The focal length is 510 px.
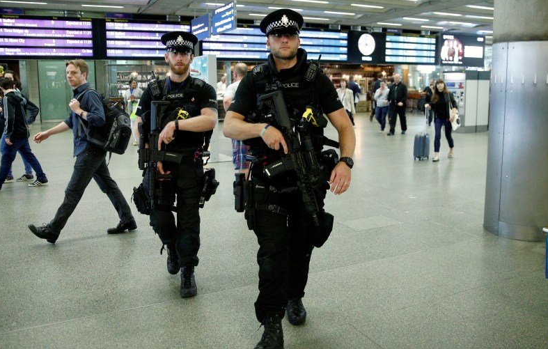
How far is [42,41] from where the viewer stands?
14.0 meters

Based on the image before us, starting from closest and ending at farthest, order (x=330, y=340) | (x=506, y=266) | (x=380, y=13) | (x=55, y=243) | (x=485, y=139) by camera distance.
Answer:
(x=330, y=340) < (x=506, y=266) < (x=55, y=243) < (x=485, y=139) < (x=380, y=13)

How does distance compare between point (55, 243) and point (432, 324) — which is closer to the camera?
point (432, 324)

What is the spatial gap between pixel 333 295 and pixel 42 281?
2.22m

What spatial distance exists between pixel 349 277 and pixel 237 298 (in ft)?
3.02

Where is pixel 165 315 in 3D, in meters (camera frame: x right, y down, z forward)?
(-0.70, 0.91, 3.27)

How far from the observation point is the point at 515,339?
292 cm

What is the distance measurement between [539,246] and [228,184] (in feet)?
14.3

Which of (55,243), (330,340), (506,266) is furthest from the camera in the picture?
(55,243)

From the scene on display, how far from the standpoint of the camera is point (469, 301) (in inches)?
136

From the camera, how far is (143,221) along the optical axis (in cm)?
569

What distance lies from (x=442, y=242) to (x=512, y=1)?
2306 millimetres

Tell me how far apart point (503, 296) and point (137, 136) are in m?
2.94

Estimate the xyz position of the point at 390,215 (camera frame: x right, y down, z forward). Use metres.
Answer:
(1.33, 0.47, 5.82)

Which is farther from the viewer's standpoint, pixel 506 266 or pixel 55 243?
pixel 55 243

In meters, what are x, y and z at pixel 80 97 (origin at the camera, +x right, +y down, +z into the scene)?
(-1.81, -0.72, 4.79)

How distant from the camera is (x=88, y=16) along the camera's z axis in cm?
1638

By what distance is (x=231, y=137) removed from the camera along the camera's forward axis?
2844mm

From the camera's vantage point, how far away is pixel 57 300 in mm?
3531

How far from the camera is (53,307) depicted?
3.41m

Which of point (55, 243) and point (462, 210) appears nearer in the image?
point (55, 243)

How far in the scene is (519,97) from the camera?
4.68 metres

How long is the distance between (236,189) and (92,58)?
13.0 metres
